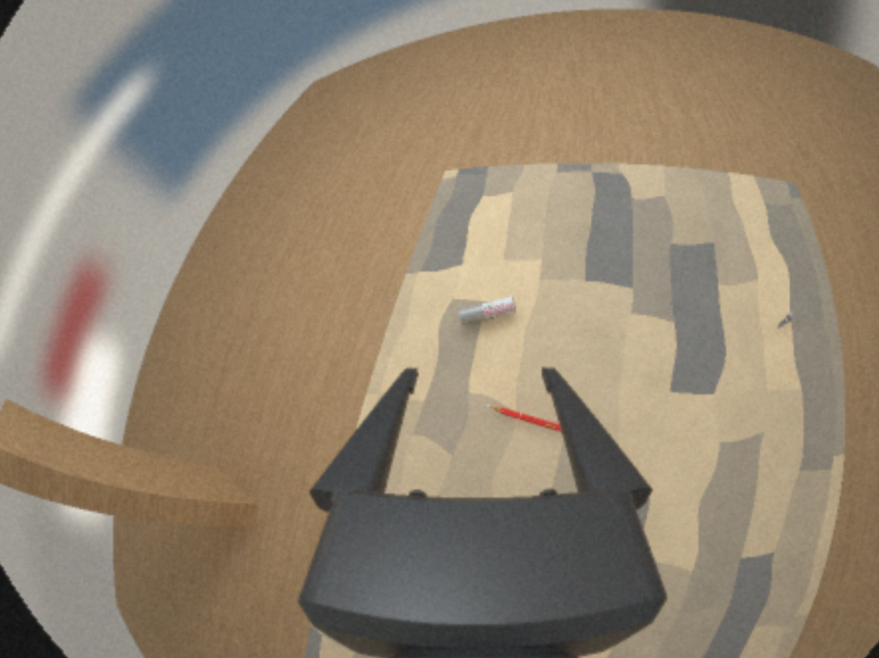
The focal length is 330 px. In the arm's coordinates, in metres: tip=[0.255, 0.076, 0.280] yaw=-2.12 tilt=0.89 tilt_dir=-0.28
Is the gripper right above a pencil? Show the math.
Pencil: pixel (526, 419)
Spot straight below the gripper: (536, 419)
Gap right in the picture ≈ -0.011 m
Gap up in the picture ≈ 0.001 m
Picture right, in the arm's axes = (cos(yaw), sin(yaw)) = (cos(-2.12), sin(-2.12)) = (-0.522, -0.853)
Picture up, in the arm's axes = (-sin(yaw), cos(yaw)) = (0.853, -0.522)
Move = gap right * picture right + gap up * picture up = -0.011 * (-0.522, -0.853) + 0.001 * (0.853, -0.522) = (0.007, 0.009) m
Target = tip + move = (0.255, 0.076) + (0.007, 0.009) = (0.262, 0.085) m
Distance to move = sqrt(0.007^2 + 0.009^2) = 0.011 m
Lined up (within 0.02 m)? 0.011 < 0.02, so yes
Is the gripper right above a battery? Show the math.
Battery: pixel (487, 310)
Spot straight below the gripper: (536, 419)
Gap right in the picture ≈ -0.052 m
Gap up in the picture ≈ 0.135 m
Picture right, in the arm's axes = (cos(yaw), sin(yaw)) = (cos(-2.12), sin(-2.12)) = (-0.522, -0.853)
Picture up, in the arm's axes = (-sin(yaw), cos(yaw)) = (0.853, -0.522)
Move = gap right * picture right + gap up * picture up = -0.052 * (-0.522, -0.853) + 0.135 * (0.853, -0.522) = (0.142, -0.026) m
Target = tip + move = (0.255, 0.076) + (0.142, -0.026) = (0.397, 0.050) m
Distance to move = sqrt(0.142^2 + (-0.026)^2) = 0.144 m
Lined up (within 0.02 m)? 0.144 >= 0.02, so no
